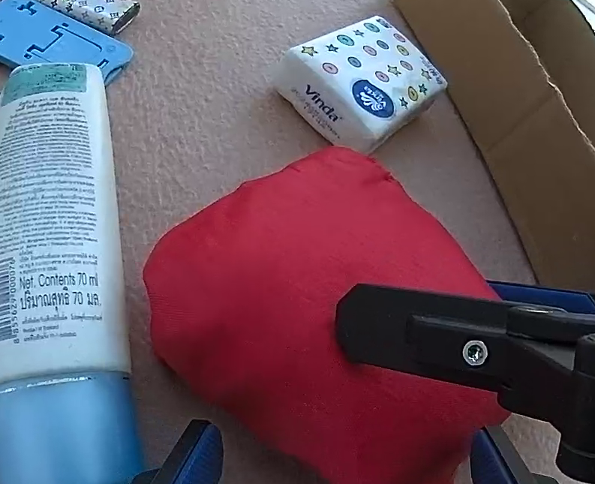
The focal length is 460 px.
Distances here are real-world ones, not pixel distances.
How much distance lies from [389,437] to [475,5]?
23.3 cm

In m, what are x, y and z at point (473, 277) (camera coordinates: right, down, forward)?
(0.057, 0.011, 0.141)

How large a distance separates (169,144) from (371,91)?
8.5 centimetres

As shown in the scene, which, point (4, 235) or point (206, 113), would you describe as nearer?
point (4, 235)

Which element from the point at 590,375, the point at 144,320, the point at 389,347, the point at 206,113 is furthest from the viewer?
the point at 206,113

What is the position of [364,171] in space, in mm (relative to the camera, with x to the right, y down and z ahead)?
(22, -24, 154)

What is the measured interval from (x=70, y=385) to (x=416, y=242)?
10.8cm

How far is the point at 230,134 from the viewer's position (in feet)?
0.60

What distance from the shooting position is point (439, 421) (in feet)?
0.36

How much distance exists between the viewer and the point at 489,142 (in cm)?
23.7

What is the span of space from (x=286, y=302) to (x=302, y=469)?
6.3 centimetres

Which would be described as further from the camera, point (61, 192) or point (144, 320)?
point (144, 320)

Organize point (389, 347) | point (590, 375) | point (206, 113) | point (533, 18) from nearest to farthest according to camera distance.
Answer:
1. point (590, 375)
2. point (389, 347)
3. point (206, 113)
4. point (533, 18)

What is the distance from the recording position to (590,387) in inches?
2.10

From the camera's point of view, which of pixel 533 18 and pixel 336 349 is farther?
pixel 533 18

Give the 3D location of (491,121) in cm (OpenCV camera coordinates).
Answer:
(10.4, -6.9, 23.3)

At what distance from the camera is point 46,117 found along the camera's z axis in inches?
5.04

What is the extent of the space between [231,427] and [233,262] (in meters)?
0.06

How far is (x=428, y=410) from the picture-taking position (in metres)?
0.11

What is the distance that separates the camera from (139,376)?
0.432 feet

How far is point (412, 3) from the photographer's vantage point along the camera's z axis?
0.27 meters

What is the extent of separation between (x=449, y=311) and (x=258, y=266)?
48 millimetres

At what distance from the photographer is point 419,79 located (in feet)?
0.68
